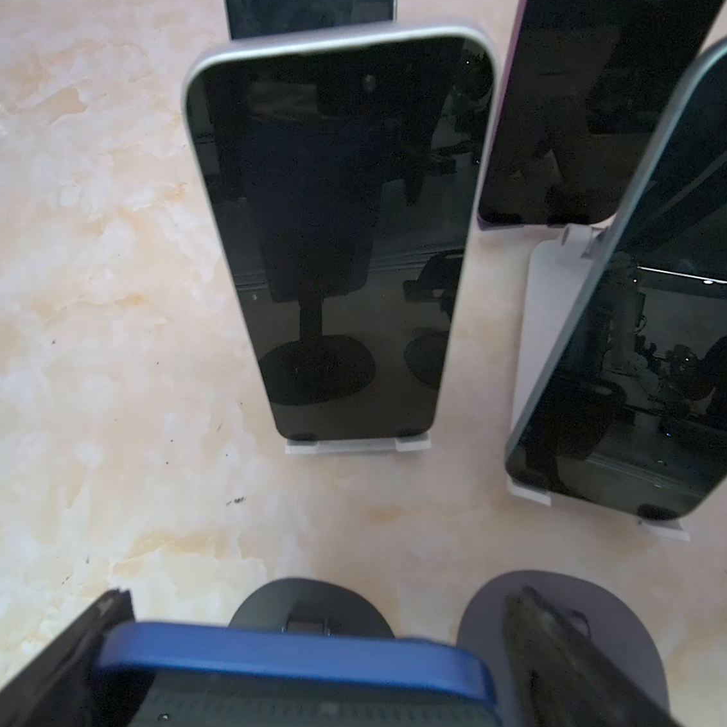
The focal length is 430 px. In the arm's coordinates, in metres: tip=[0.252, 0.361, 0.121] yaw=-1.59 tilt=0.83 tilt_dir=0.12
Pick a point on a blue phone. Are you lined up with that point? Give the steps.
Blue phone: pixel (235, 689)
Where the gripper would land if lowered vertically: (310, 615)
Offset right in the picture ≈ -0.008 m
Offset up in the picture ≈ -0.006 m
Picture right, in the arm's axes = (cos(yaw), sin(yaw)) = (cos(-1.59), sin(-1.59)) = (-0.019, -1.000)
Picture up, in the arm's axes = (-sin(yaw), cos(yaw)) = (1.000, -0.019)
Move = offset right · picture right + offset up · picture up = -0.008 · (-0.019, -1.000) + (-0.006) · (1.000, -0.019) = (-0.006, 0.008) m
Goal = tip + move = (0.252, 0.361) + (-0.006, 0.008) = (0.246, 0.369) m
Distance to move = √((-0.006)² + 0.008²) = 0.010 m
Lined up (within 0.02 m)? 0.010 < 0.02, so yes
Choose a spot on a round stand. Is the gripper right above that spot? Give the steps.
Round stand: pixel (307, 605)
Where the gripper would land if lowered vertically: (310, 615)
Offset right in the picture ≈ -0.018 m
Offset up in the picture ≈ -0.012 m (as if seen from straight overhead; perspective puts the point's pixel above the landing spot)
Picture right, in the arm's axes = (cos(yaw), sin(yaw)) = (cos(-1.59), sin(-1.59)) = (-0.019, -1.000)
Picture up, in the arm's axes = (-sin(yaw), cos(yaw)) = (1.000, -0.019)
Move = offset right · picture right + offset up · picture up = -0.018 · (-0.019, -1.000) + (-0.012) · (1.000, -0.019) = (-0.012, 0.018) m
Goal = tip + move = (0.252, 0.361) + (-0.012, 0.018) = (0.240, 0.379) m
Distance to move = √((-0.012)² + 0.018²) = 0.022 m
Lined up (within 0.02 m)? 0.022 ≥ 0.02, so no
